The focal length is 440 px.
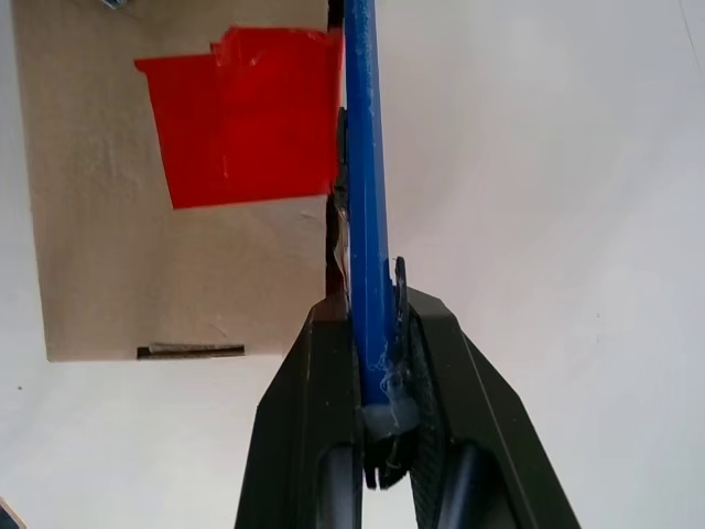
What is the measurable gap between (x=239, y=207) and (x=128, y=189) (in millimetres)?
33

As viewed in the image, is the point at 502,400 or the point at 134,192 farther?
the point at 134,192

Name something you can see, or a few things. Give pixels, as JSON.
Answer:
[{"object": "tape", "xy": [248, 116]}]

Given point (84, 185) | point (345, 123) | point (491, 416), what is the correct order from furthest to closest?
point (84, 185) → point (345, 123) → point (491, 416)

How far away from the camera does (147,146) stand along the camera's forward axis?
0.418 ft

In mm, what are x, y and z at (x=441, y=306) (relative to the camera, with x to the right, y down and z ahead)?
(17, 8, 81)

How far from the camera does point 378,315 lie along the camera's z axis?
0.073 metres

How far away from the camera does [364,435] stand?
6.8 centimetres

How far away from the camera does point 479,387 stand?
0.064 meters

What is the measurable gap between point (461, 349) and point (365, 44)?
0.206 ft

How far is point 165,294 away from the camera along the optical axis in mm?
133

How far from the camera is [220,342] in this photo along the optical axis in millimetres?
136

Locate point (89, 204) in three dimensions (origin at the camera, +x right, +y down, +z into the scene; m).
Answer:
(-0.076, -0.018, 0.127)

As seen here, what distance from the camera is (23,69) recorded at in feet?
0.394

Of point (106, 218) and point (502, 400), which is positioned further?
point (106, 218)

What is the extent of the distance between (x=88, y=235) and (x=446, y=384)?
11.5 centimetres

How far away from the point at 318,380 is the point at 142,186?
9.5 centimetres

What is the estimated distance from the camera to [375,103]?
8.5cm
